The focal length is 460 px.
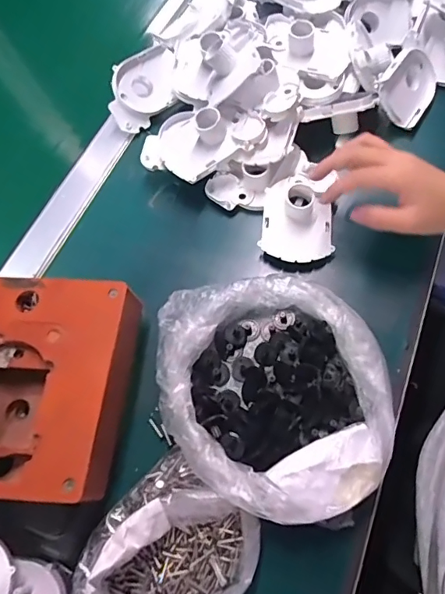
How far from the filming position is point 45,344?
36.7 cm

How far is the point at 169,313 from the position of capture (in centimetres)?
40.1

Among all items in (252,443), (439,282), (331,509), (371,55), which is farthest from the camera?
(439,282)

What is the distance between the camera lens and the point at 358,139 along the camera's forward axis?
14.86 inches

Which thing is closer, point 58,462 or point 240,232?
point 58,462

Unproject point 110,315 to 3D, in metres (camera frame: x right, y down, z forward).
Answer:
(-0.084, 0.011, 0.370)

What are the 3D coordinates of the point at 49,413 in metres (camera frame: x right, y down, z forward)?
(-0.117, 0.077, 0.351)

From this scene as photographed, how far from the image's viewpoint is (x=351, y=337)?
0.383 meters

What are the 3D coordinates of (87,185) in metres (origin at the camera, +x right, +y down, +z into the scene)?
(-0.155, -0.133, 0.545)

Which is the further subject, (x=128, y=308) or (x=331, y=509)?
(x=128, y=308)

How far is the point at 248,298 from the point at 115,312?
0.111 metres

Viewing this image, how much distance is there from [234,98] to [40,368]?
298 mm

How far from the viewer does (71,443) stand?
34.0 cm

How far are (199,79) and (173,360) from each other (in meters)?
0.309

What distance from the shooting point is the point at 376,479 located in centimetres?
33.7

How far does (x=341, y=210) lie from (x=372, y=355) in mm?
145

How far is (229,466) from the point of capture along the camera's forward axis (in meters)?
0.355

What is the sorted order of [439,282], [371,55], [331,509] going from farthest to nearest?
[439,282] → [371,55] → [331,509]

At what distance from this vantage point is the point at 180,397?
376 mm

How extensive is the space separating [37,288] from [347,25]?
409 millimetres

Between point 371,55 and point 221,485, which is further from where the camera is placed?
point 371,55

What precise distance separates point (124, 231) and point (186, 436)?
8.37 inches

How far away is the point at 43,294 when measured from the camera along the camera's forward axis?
1.248ft
